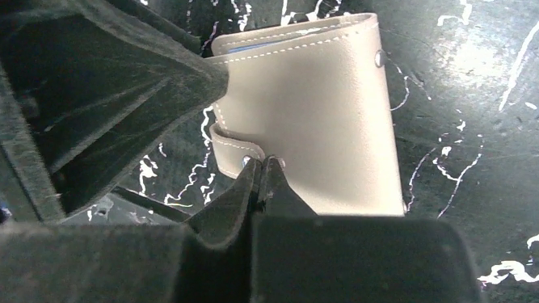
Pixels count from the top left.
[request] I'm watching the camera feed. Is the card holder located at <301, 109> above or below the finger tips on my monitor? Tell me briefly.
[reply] In the photo, the card holder located at <301, 109> is above the finger tips.
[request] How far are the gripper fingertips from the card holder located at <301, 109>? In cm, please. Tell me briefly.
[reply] Estimated at 3.0 cm.
